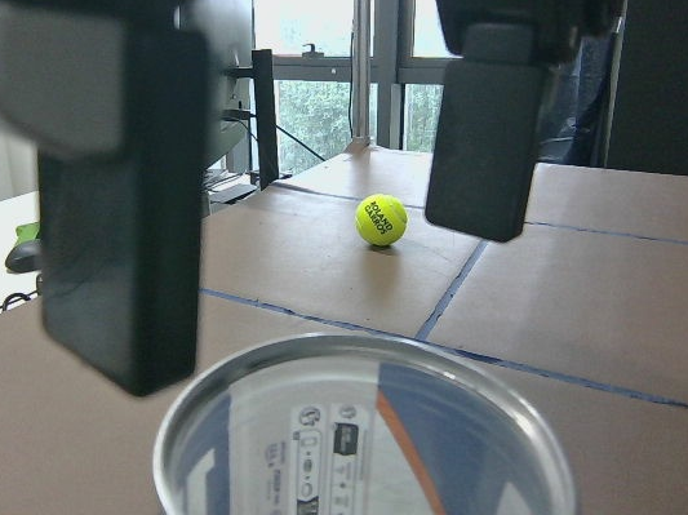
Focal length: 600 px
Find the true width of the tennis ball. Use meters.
Around 0.066 m, I'd say.

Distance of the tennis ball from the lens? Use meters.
Its depth is about 0.766 m.

